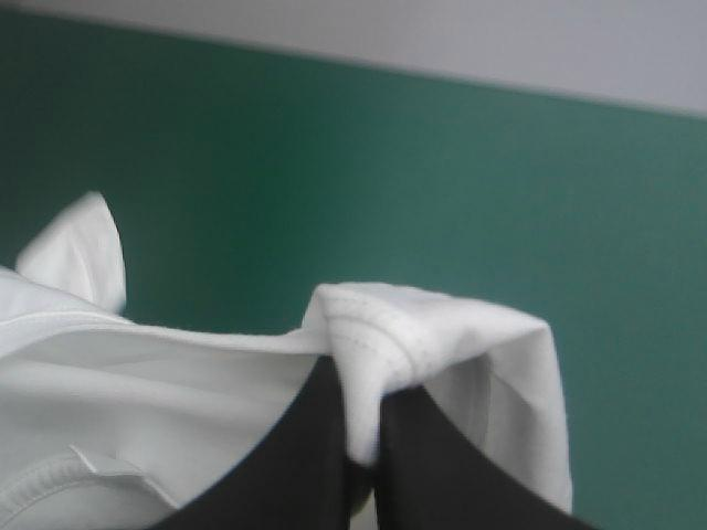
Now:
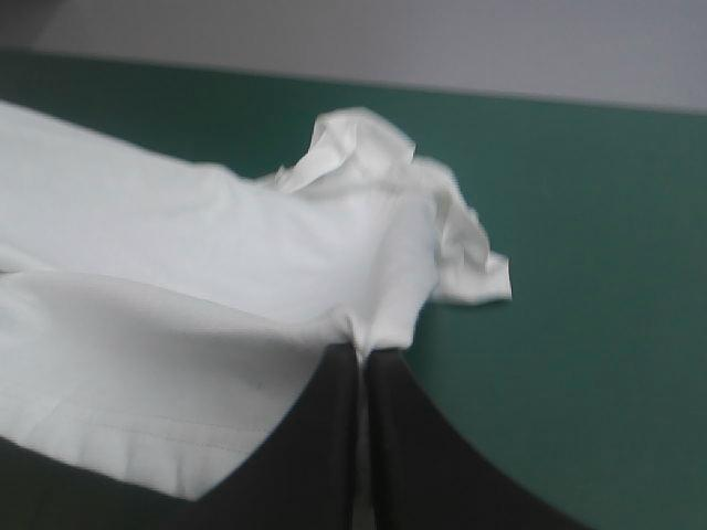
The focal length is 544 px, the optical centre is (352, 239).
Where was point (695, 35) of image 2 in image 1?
out of view
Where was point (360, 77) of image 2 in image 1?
[369, 53]
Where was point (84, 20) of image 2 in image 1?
out of view
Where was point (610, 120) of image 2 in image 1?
[648, 118]
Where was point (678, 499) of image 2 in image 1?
out of view
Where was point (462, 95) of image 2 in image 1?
[482, 80]
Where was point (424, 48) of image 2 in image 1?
[443, 21]
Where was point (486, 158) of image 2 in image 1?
[505, 156]
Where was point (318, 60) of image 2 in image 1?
[323, 30]
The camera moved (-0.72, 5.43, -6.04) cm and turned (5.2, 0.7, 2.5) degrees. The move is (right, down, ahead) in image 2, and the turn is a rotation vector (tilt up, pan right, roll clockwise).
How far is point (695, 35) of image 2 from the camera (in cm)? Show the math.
Match in image 1: out of view, so can't triangulate
Depth by eye ≈ 72.0 cm
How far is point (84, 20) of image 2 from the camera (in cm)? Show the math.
Match in image 1: out of view, so can't triangulate
Depth by eye ≈ 81.6 cm
